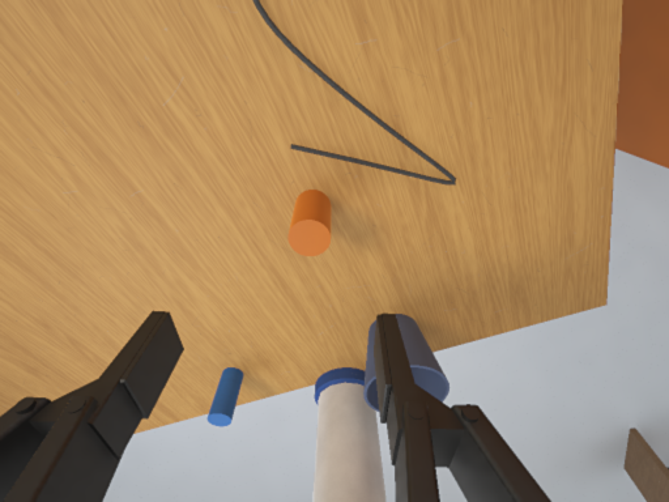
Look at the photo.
Distance from the claw tips to the cylinder at 225,398 is estimated at 32.7 centimeters.
Horizontally, point 51,7 is offset from the gripper to the left.
Taken left-right from the claw, the cylinder at 310,224 is located 0.3 centimeters to the right.
